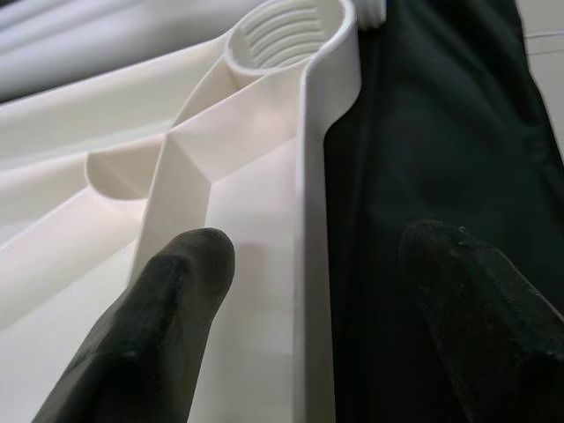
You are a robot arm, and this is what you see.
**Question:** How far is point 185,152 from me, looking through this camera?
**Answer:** about 14.7 cm

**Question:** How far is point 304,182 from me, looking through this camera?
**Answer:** about 9.5 cm

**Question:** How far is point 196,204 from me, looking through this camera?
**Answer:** about 14.5 cm

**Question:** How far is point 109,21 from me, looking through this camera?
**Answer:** about 20.9 cm

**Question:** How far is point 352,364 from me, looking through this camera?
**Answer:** about 9.7 cm

